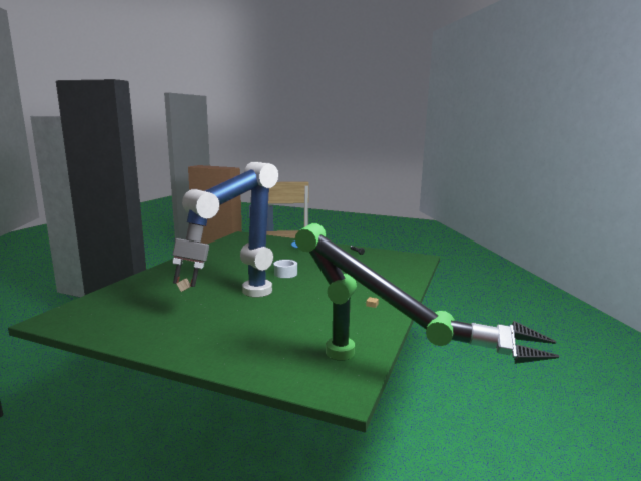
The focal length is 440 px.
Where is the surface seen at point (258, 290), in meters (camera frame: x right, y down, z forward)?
(-0.229, 0.185, 1.636)

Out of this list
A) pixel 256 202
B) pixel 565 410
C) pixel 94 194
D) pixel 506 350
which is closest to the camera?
pixel 506 350

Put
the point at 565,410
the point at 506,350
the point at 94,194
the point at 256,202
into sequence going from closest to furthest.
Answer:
the point at 506,350 → the point at 256,202 → the point at 565,410 → the point at 94,194

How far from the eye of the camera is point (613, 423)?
201.7 centimetres

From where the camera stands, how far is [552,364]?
250.3 cm

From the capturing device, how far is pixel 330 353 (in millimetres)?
1227

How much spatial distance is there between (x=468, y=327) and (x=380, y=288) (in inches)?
9.04

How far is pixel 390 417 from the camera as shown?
203.3cm

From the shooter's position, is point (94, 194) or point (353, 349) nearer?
point (353, 349)

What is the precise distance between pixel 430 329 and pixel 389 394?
1274 mm

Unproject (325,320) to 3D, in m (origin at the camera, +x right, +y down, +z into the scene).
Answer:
(0.015, 0.266, 1.467)

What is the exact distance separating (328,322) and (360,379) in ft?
1.109

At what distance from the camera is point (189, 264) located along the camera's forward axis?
200.5 cm

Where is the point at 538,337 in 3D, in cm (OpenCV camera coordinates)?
(52.5, 23.3, 105.9)

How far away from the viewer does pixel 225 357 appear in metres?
1.230

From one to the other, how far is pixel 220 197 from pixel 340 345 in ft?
2.093

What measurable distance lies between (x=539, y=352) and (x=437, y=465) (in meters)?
0.963

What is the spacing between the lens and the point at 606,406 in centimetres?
213.8

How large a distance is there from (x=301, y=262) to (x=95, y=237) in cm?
133.1

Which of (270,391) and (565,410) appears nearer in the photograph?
(270,391)

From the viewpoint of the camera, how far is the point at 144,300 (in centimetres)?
160.3

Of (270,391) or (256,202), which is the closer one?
(270,391)

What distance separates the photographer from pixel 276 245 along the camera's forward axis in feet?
7.640
